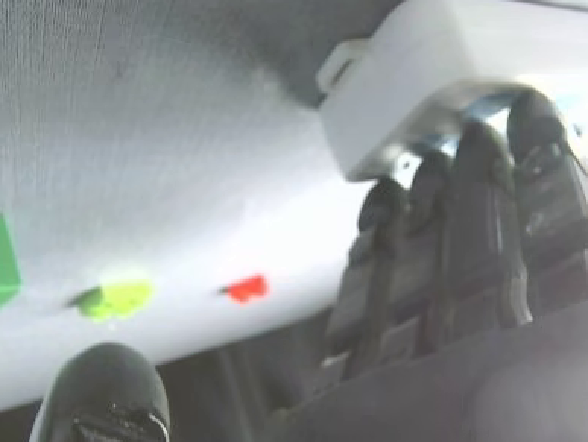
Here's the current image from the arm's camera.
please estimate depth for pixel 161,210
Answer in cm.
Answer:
Around 25.3 cm.
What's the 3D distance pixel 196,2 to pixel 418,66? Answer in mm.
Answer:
Estimated: 64 mm.
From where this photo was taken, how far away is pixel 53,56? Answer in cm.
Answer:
Around 13.8 cm.
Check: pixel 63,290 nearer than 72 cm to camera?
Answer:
yep
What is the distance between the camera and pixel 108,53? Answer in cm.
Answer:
14.4 cm, roughly.
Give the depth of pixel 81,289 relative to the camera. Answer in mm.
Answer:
Close to 320 mm.
